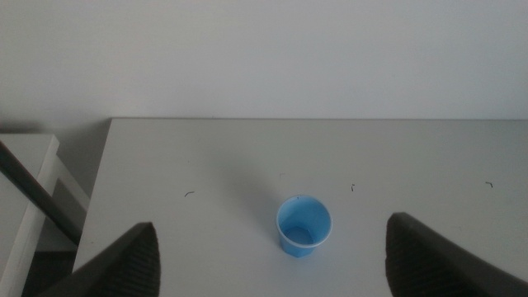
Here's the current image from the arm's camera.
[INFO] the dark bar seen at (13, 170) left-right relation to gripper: left
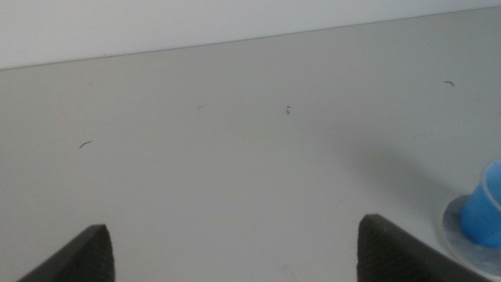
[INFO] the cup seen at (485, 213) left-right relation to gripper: right
